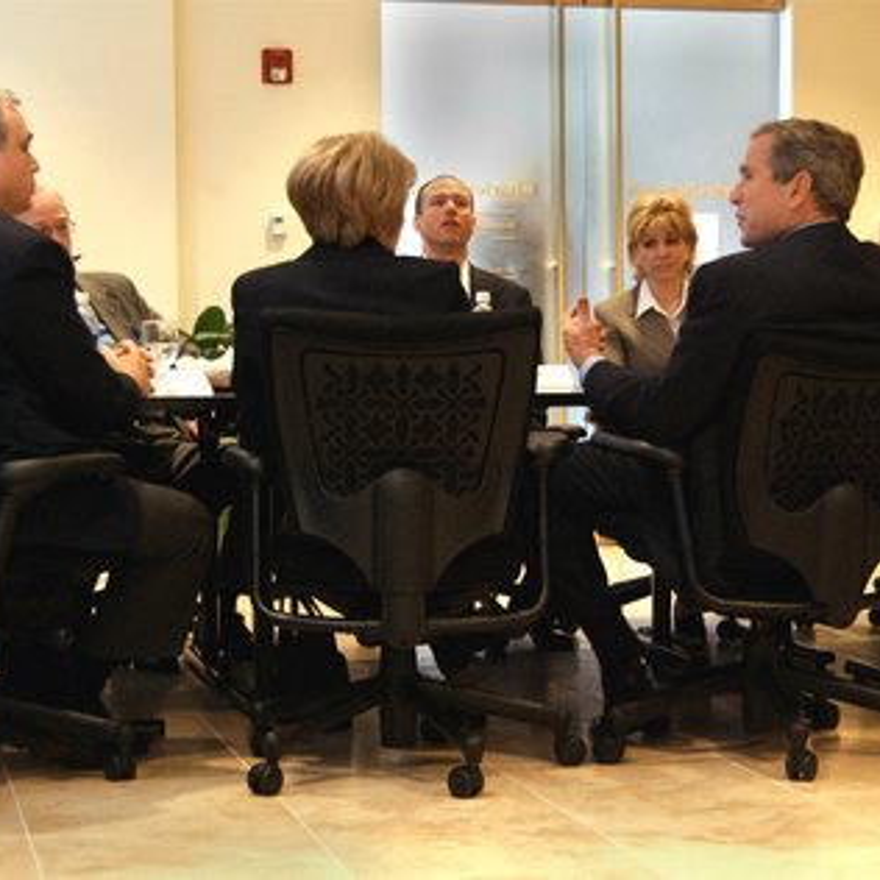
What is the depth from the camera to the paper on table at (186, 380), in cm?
403.1
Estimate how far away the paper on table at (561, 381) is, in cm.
430.5
